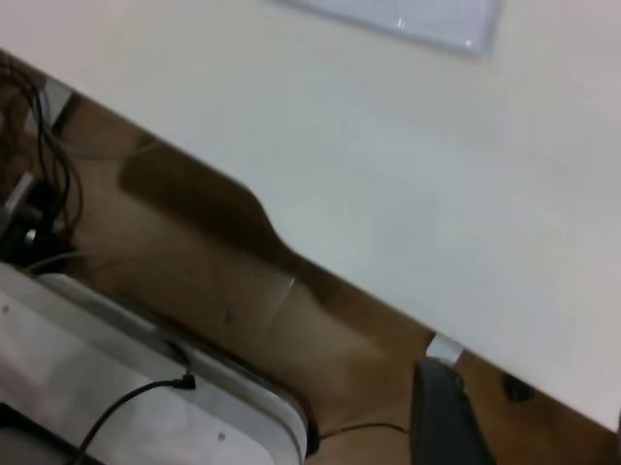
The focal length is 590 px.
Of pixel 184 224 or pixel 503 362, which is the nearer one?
pixel 503 362

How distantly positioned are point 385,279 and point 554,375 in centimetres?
12.9

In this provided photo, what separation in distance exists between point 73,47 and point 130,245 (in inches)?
25.52

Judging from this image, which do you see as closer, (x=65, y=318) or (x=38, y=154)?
(x=65, y=318)

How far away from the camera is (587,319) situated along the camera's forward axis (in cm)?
40.4

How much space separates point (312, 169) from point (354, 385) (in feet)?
2.201

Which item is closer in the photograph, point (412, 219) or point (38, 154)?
point (412, 219)

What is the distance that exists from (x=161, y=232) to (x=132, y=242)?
55 millimetres

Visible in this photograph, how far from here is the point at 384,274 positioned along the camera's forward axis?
0.415m

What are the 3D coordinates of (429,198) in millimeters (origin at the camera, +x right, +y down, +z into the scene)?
(88, -28, 418)

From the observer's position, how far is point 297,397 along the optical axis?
101.9 cm

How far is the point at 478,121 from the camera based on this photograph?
42.0 cm

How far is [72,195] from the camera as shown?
3.531 feet

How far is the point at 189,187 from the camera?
1.066 meters

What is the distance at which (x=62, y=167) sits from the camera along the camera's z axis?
1081 millimetres

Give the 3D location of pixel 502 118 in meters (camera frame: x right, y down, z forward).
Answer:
(0.139, -0.084, 0.419)

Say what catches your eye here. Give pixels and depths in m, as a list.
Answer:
- bag (426, 21): 0.427 m

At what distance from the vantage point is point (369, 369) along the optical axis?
101.9cm
